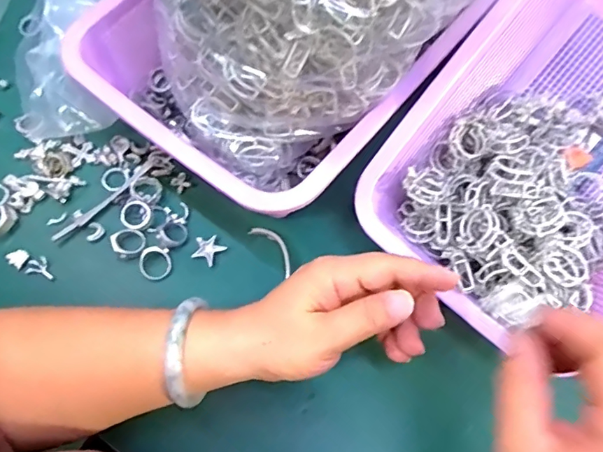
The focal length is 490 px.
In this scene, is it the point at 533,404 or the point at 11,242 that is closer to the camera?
the point at 533,404

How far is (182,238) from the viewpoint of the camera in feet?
1.276

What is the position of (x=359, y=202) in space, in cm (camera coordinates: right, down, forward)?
(4.0, -1.5, 34.5)

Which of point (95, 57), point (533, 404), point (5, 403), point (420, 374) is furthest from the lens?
point (95, 57)

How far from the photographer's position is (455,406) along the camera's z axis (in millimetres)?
326

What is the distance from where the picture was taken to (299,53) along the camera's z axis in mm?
282

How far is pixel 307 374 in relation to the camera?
273 millimetres

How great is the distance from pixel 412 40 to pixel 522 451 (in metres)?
0.228

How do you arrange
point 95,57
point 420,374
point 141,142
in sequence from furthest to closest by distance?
point 141,142 > point 95,57 > point 420,374

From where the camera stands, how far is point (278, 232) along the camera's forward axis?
1.290 feet

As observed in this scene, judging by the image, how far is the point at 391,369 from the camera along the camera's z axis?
34.0 centimetres

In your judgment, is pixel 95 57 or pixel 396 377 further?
pixel 95 57

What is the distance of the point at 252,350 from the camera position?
269 mm

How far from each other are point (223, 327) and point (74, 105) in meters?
0.248

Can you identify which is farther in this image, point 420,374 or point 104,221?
point 104,221

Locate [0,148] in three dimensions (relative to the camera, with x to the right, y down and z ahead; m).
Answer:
(-0.249, -0.062, 0.424)

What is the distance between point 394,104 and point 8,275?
314 mm

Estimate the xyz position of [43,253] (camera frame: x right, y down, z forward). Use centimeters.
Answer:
(-19.7, 2.3, 38.1)

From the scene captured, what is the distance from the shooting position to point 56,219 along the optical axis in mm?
396

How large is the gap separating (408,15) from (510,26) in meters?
0.115

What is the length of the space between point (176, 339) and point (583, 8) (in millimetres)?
376

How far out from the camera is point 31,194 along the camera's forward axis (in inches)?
15.82

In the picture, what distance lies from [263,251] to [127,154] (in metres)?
0.141
